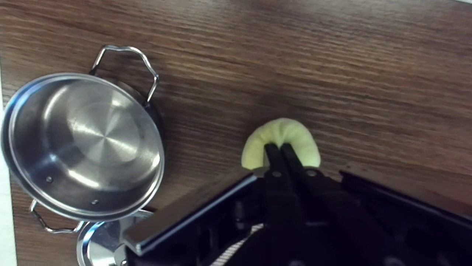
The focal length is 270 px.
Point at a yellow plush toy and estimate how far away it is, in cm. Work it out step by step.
Position in the image: (284, 130)
Edge pixels: (244, 144), (314, 141)
Span in the image = sqrt((314 - 244)^2 + (144 - 141)^2) = 70 px
Actual span ≈ 4.3 cm
Depth = focal length * actual span / span in the image = 270 * 4.3 / 70 = 16.6 cm
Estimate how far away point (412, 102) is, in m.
0.17
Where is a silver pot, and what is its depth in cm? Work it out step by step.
Position in the image: (82, 149)
Edge pixels: (60, 73), (128, 215)
Span in the image = sqrt((128 - 60)^2 + (215 - 73)^2) = 157 px
Actual span ≈ 9.9 cm
Depth = focal length * actual span / span in the image = 270 * 9.9 / 157 = 17.0 cm
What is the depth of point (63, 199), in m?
0.18
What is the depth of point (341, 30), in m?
0.16
